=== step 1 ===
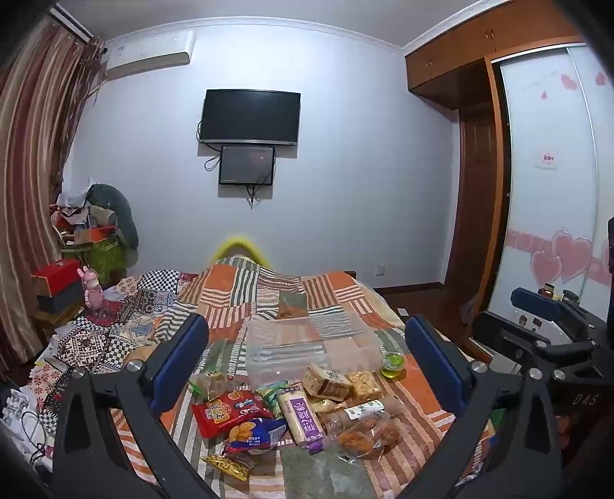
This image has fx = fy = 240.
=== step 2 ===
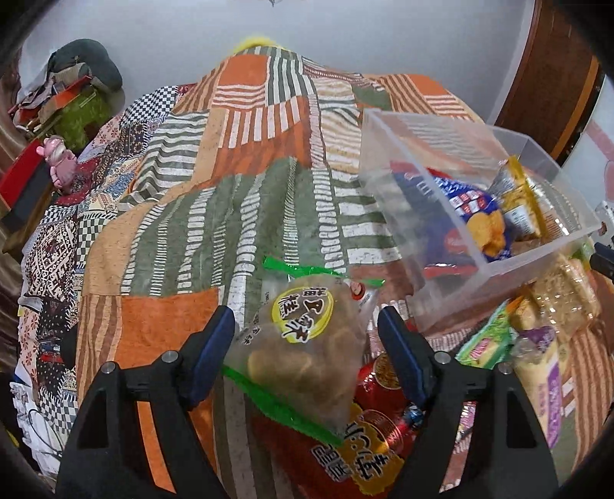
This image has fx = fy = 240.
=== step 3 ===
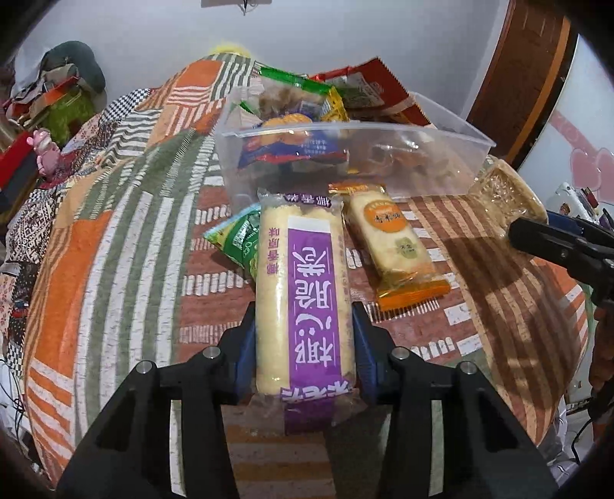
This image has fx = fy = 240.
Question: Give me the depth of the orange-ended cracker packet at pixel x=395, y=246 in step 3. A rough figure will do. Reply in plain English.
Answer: The depth of the orange-ended cracker packet at pixel x=395, y=246 in step 3 is 13 cm.

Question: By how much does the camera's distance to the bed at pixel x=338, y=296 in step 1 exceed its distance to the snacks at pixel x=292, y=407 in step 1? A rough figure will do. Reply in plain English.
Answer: Depth-wise, the bed at pixel x=338, y=296 in step 1 exceeds the snacks at pixel x=292, y=407 in step 1 by 60 cm.

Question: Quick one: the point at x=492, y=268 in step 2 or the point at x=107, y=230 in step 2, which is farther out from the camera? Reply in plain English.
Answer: Seen from the camera, of the point at x=107, y=230 in step 2 and the point at x=492, y=268 in step 2 the further one is the point at x=107, y=230 in step 2.

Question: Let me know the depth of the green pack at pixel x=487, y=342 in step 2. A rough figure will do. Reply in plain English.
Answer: The depth at the green pack at pixel x=487, y=342 in step 2 is 10 cm.

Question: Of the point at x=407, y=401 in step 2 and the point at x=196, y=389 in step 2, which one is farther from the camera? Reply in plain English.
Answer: Out of the point at x=196, y=389 in step 2 and the point at x=407, y=401 in step 2, the one further from the camera is the point at x=407, y=401 in step 2.

